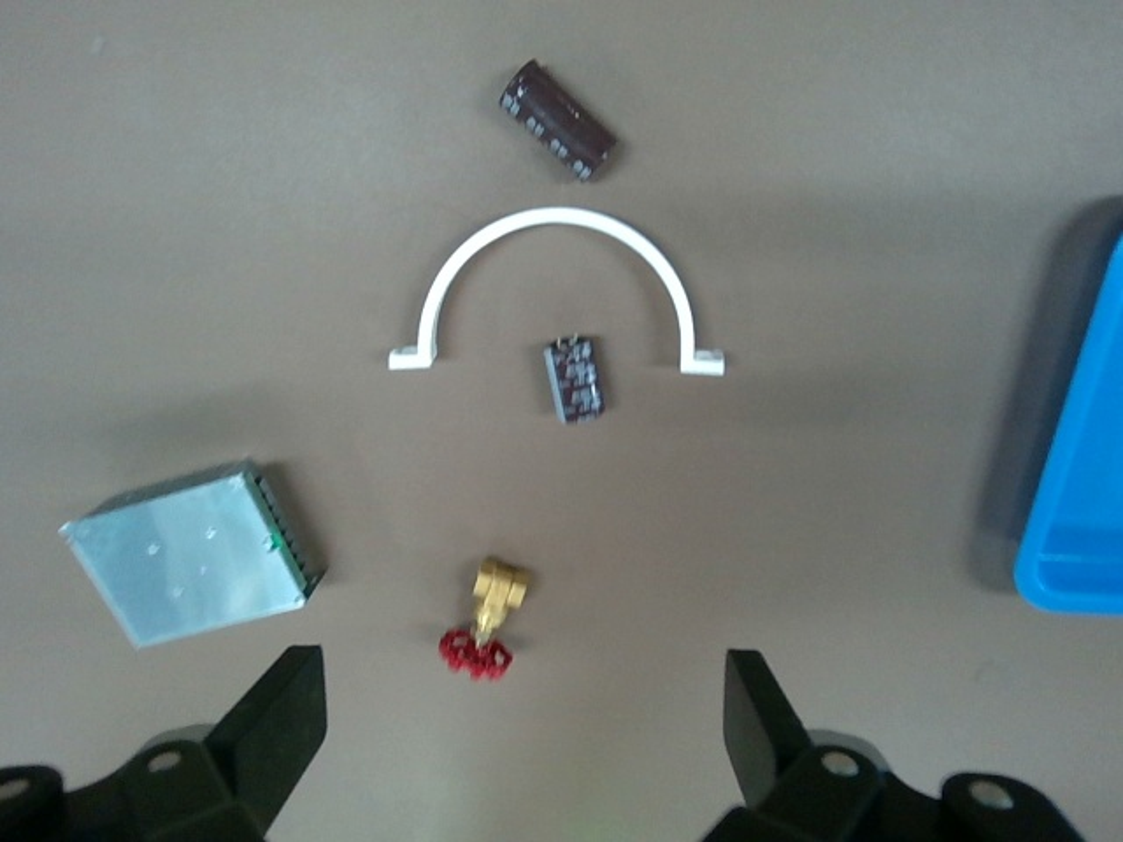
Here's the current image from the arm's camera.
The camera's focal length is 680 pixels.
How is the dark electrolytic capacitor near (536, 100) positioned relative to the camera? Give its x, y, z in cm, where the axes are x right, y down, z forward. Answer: [-1.6, -16.9, 34.9]
